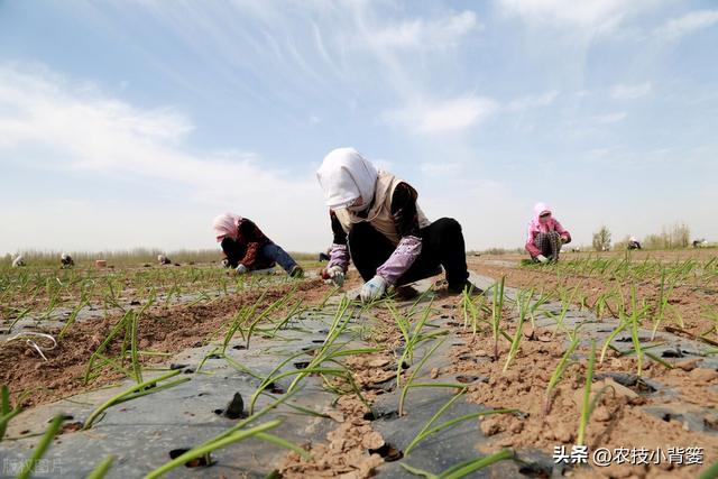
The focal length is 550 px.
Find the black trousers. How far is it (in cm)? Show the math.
Pixel: (426, 261)
Endpoints: (349, 249), (466, 255)
Size in the image = √((466 − 349)² + (255 − 249)²) = 117 px
Physical size ≈ 60.1 cm
Distance from the camera = focal length × physical size / size in the image = 550 × 60.1 / 117 = 282.5 cm
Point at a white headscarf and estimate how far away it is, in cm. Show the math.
Pixel: (347, 177)
Endpoints: (327, 155), (368, 205)
Size in the image = √((368 − 327)² + (205 − 155)²) = 65 px
Physical size ≈ 29.4 cm
Distance from the camera = focal length × physical size / size in the image = 550 × 29.4 / 65 = 248.8 cm
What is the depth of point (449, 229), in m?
2.763
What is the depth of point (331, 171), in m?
2.453
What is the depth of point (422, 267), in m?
2.854
